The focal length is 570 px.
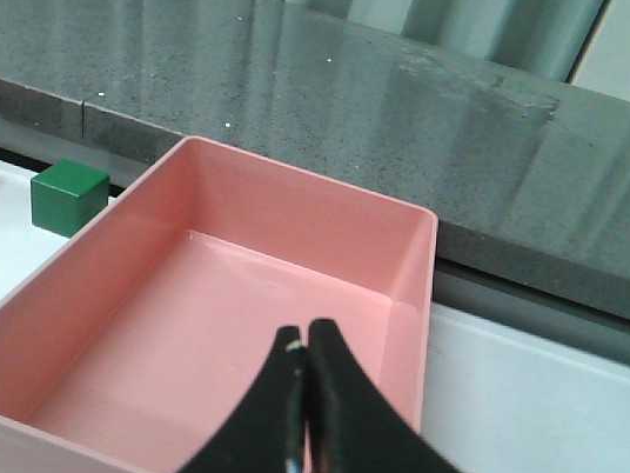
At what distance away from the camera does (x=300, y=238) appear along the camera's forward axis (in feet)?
1.780

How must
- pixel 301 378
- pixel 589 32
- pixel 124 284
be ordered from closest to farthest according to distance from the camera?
pixel 301 378 → pixel 124 284 → pixel 589 32

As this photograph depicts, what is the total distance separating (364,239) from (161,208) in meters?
0.183

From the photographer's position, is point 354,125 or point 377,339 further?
point 354,125

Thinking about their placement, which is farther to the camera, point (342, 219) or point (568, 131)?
point (568, 131)

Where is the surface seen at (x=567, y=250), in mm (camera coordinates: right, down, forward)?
(225, 12, 521)

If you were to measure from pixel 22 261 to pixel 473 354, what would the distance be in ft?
1.301

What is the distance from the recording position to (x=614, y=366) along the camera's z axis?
21.57 inches

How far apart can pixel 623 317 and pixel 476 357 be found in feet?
0.449

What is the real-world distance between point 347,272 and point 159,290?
17.4 centimetres

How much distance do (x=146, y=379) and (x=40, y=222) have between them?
203 mm

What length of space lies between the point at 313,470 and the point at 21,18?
74.0 centimetres

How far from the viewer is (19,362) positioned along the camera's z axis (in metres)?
0.348

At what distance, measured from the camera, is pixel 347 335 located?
0.496 metres

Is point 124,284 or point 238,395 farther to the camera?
point 124,284

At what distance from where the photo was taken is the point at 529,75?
96.5 centimetres

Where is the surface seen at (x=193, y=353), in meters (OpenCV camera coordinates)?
(-0.092, 0.088, 0.441)

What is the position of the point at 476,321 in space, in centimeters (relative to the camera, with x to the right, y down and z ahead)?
(15.4, 8.1, 55.7)

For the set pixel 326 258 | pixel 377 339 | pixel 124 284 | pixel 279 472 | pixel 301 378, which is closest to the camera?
pixel 279 472

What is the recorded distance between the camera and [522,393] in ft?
1.620

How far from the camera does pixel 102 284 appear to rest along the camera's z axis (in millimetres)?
425

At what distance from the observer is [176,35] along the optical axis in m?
0.748

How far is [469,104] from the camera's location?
79.1 cm
